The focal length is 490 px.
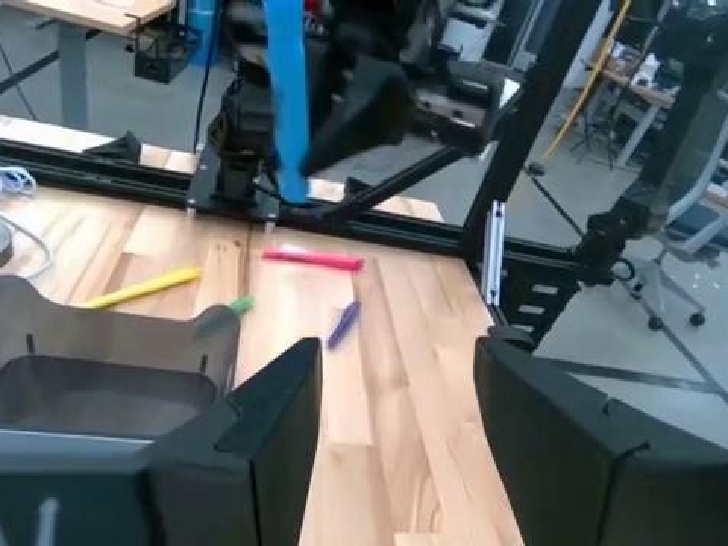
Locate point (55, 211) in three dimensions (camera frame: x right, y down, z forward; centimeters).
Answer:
(-37.4, -7.4, 58.6)

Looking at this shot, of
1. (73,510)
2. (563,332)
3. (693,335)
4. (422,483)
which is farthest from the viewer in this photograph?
(693,335)

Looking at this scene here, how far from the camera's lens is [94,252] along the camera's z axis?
548mm

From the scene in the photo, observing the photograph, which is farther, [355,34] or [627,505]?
[355,34]

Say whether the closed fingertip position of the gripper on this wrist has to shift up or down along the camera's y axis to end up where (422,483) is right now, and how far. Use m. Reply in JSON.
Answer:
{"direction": "down", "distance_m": 0.162}

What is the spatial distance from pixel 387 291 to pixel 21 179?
1.554ft

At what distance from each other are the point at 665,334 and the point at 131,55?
2.731 m

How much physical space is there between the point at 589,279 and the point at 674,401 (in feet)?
5.273

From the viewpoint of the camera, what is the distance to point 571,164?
460.3 centimetres

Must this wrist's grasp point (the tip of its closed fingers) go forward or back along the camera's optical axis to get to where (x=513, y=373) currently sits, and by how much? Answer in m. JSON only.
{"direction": "back", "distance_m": 0.023}

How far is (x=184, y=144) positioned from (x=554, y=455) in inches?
115.42

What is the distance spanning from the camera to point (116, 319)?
0.407 m

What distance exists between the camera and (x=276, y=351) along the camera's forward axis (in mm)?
503

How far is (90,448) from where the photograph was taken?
0.940 ft

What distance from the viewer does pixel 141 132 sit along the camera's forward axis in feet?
8.809

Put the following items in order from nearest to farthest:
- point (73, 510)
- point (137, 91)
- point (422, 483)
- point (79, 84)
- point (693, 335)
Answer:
point (73, 510)
point (422, 483)
point (79, 84)
point (693, 335)
point (137, 91)

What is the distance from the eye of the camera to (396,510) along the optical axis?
1.297 feet

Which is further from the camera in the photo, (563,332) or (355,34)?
(563,332)

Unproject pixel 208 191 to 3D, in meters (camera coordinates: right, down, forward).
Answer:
(-0.214, -0.112, 0.674)

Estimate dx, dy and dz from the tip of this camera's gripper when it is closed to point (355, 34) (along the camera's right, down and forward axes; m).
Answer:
(-0.014, -0.163, 0.184)

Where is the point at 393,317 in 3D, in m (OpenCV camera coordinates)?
(0.036, 0.055, 0.605)

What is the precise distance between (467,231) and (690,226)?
215.7 cm

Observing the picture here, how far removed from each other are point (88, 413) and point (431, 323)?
384mm

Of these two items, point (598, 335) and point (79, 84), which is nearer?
point (79, 84)

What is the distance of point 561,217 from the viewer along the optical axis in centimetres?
342.1

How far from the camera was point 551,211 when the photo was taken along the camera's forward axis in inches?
136.72

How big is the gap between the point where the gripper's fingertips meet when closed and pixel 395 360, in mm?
441
